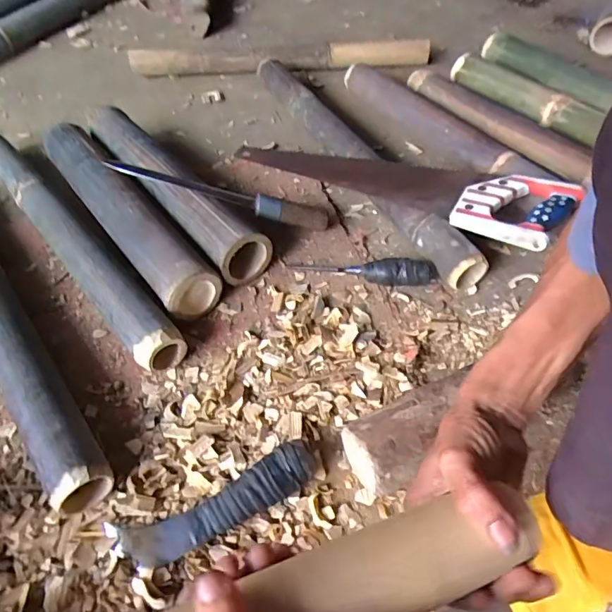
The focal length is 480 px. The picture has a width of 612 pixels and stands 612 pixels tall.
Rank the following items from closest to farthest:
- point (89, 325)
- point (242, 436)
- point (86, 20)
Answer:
1. point (242, 436)
2. point (89, 325)
3. point (86, 20)

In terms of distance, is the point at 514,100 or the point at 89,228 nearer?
the point at 89,228

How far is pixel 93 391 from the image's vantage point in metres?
0.576

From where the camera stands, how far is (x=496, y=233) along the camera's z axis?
24.05 inches

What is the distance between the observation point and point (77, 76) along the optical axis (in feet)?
3.528

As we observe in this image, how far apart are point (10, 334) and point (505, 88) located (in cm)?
83.4

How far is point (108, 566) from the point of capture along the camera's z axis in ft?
1.442

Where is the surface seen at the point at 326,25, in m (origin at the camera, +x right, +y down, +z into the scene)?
(0.046, -0.642, 1.102)

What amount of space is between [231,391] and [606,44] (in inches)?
36.75

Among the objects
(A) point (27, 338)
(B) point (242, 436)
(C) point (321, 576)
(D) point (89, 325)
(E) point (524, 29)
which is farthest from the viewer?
(E) point (524, 29)

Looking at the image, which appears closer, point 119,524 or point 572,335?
point 572,335

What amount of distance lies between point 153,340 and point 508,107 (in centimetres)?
67.2

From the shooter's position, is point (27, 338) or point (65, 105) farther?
point (65, 105)

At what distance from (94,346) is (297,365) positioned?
263 millimetres

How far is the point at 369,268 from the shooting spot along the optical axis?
641 millimetres

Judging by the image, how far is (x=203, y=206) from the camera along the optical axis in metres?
0.639

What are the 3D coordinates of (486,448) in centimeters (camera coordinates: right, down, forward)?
(10.8, 8.6, 28.9)

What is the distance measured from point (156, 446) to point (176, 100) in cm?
76.7

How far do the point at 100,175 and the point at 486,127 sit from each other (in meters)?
0.590

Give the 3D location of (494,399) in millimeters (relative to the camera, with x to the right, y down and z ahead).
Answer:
(126, 63, 322)

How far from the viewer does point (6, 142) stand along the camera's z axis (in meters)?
0.908

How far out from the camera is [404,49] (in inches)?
37.22

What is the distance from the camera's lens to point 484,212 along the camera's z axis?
620 millimetres
